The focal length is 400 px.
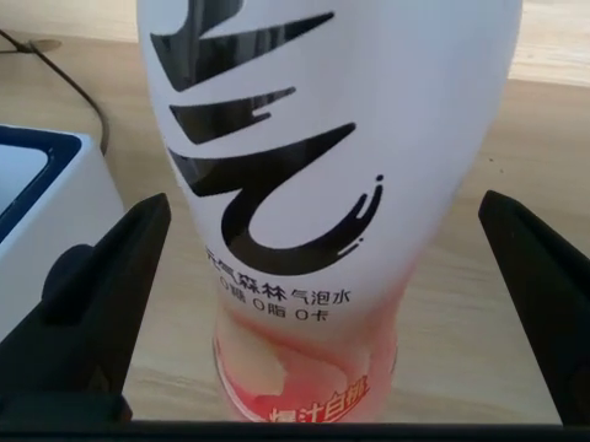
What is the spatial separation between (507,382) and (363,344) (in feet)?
0.391

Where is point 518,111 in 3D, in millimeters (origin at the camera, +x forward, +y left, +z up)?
(371, -207, 102)

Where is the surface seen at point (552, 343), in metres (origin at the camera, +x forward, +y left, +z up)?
(0.087, -0.056, -0.027)

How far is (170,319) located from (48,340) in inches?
5.34

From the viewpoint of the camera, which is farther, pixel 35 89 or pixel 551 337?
pixel 35 89

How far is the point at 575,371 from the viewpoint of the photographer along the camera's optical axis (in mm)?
81

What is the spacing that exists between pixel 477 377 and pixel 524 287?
0.343ft

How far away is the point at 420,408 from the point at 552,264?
0.360 ft

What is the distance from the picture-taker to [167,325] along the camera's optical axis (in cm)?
20.0

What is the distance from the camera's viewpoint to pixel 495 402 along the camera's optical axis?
0.571ft

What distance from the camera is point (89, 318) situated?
0.077 meters

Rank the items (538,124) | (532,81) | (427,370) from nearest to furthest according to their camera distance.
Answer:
(427,370) → (538,124) → (532,81)

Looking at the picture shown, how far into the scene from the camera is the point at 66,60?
44.7 centimetres

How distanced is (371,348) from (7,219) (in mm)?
151

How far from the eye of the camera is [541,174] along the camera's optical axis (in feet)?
0.980

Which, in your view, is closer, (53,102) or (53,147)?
(53,147)

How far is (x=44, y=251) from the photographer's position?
0.562 feet

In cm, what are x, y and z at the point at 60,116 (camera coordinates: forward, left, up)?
(35.6, 20.7, 9.3)

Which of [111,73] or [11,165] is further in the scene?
[111,73]

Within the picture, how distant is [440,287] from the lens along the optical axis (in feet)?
0.722

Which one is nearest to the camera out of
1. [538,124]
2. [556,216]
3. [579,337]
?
[579,337]

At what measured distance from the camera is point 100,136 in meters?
0.329

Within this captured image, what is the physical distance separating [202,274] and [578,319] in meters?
0.181
